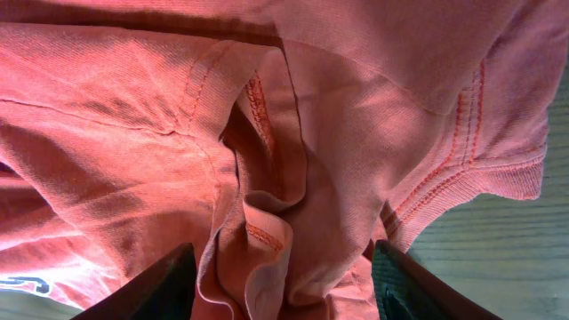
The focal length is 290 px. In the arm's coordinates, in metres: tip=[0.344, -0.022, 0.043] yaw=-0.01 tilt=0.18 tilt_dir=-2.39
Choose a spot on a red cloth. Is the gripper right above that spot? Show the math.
Red cloth: at (269, 132)
Going straight down, the gripper lands at: (294, 188)
Offset right in the picture ≈ -0.012 m
Offset up in the picture ≈ 0.024 m
Picture right, in the arm's axes = (cos(yaw), sin(yaw)) = (cos(-0.01), sin(-0.01)) = (1.000, -0.010)
Picture up, in the arm's axes = (-sin(yaw), cos(yaw)) = (0.010, 1.000)
Move = offset right × picture right + offset up × picture up = -0.012 × (1.000, -0.010) + 0.024 × (0.010, 1.000) = (-0.012, 0.024) m
Goal = tip + move = (0.344, -0.022) + (-0.012, 0.024) = (0.332, 0.002) m
Length of the move = √((-0.012)² + 0.024²) = 0.027 m
Lined up (within 0.02 m)? 0.027 ≥ 0.02, so no
